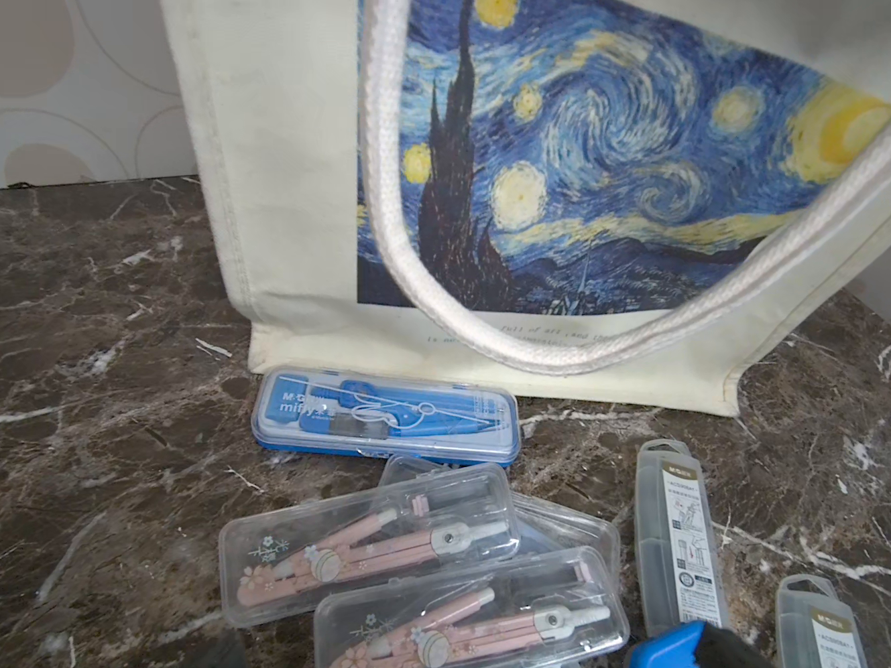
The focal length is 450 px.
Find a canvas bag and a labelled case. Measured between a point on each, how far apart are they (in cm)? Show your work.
Canvas bag: at (563, 198), depth ≈ 22.8 cm
Labelled case: at (371, 537), depth ≈ 21.4 cm
Gap in the image plane ≈ 18.3 cm
Depth gap = 22.8 - 21.4 = 1.4 cm
Distance = √(gap in the image plane² + depth gap²) = √(18.3² + 1.4²) = 18.4 cm
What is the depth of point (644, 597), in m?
0.247
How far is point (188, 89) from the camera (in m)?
0.161
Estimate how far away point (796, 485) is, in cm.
32.7
